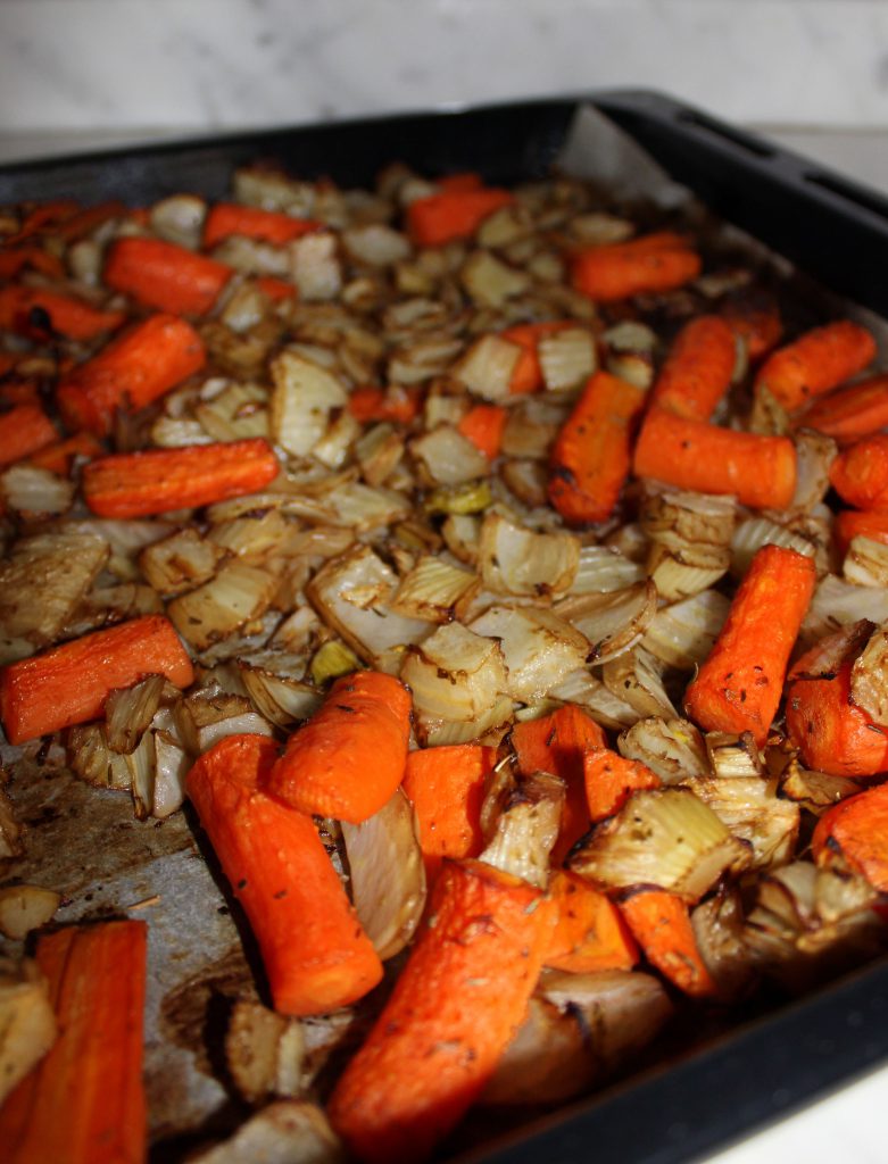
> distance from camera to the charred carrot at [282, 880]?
13.6 in
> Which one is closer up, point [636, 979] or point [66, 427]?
point [636, 979]
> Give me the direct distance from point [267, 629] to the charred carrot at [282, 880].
4.1 in
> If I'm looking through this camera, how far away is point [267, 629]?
17.1 in
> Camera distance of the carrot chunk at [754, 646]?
15.3 in
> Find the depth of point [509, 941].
12.7 in
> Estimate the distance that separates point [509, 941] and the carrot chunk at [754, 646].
4.3 in
